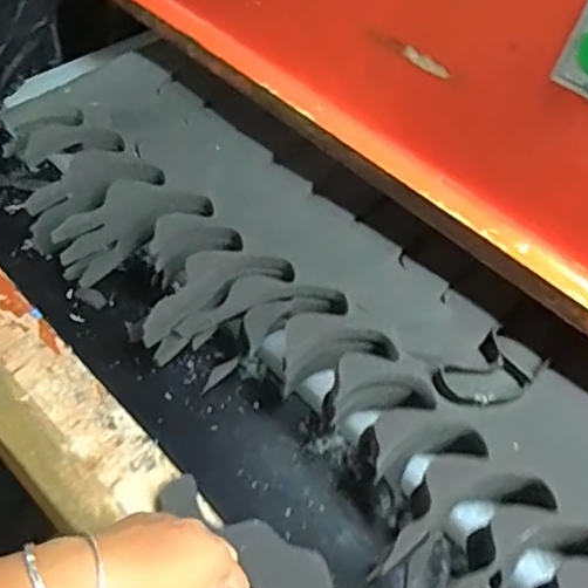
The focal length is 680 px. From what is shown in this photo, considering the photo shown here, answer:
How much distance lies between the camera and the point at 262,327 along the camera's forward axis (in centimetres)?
60.4

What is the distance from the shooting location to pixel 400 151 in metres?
0.605

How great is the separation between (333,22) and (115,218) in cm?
26.7

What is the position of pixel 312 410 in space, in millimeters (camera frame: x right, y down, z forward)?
(16, 108, 629)

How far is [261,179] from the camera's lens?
68.2 cm

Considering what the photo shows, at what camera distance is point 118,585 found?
1.252 ft

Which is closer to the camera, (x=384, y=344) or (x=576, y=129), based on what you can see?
(x=576, y=129)

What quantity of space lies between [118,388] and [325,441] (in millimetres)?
191

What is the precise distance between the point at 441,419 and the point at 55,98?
0.516 metres

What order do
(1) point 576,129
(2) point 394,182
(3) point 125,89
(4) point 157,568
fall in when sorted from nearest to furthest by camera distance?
(4) point 157,568 < (1) point 576,129 < (2) point 394,182 < (3) point 125,89

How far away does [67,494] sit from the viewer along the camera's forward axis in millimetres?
486

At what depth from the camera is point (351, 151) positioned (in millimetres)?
608

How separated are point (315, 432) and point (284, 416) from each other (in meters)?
0.033

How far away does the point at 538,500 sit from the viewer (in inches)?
20.52

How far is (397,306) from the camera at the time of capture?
60.1 cm

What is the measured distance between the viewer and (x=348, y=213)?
2.180 feet

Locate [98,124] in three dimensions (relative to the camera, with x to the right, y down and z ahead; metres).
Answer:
(-0.204, -0.177, 0.700)

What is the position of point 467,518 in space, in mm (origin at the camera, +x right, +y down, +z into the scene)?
(137, 178, 551)

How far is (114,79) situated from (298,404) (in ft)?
1.334

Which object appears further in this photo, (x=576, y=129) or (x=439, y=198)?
(x=439, y=198)

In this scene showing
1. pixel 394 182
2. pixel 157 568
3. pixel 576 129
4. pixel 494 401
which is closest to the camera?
pixel 157 568

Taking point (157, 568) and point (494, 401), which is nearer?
point (157, 568)

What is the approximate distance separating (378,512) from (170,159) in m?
0.390
